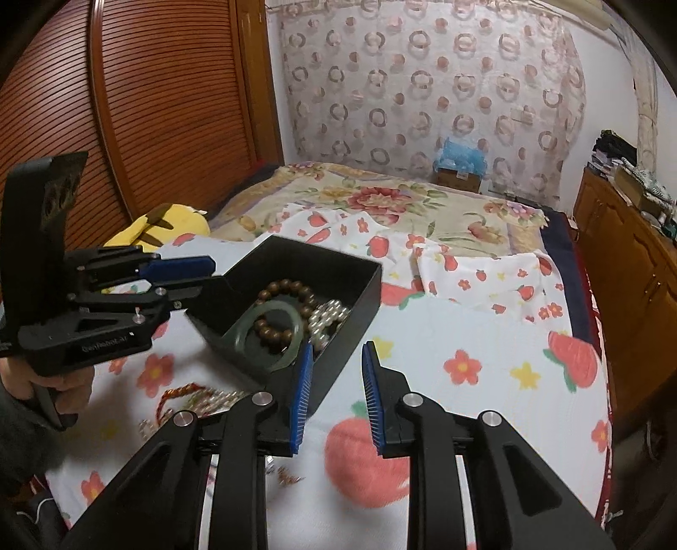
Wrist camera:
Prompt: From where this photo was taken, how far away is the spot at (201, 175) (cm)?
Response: 94.1

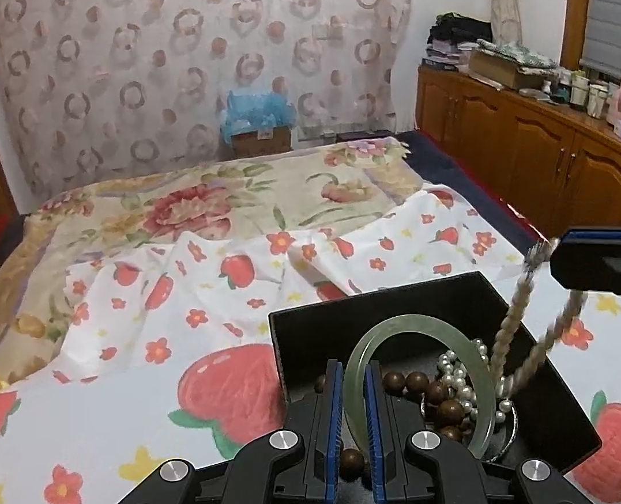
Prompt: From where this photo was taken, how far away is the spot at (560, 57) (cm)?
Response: 128.9

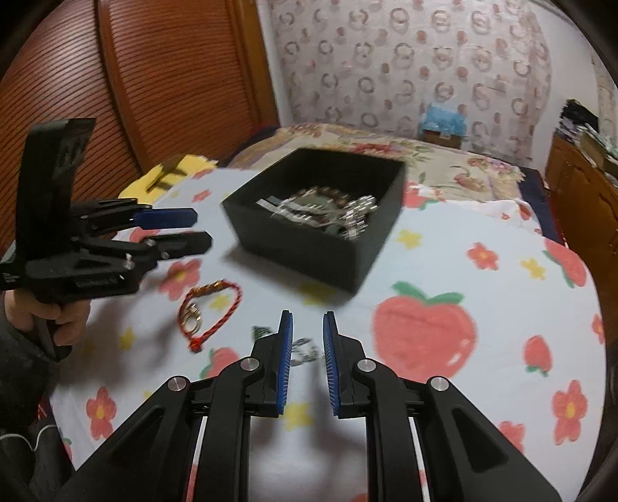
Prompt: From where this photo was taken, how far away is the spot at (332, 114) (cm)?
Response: 186.0

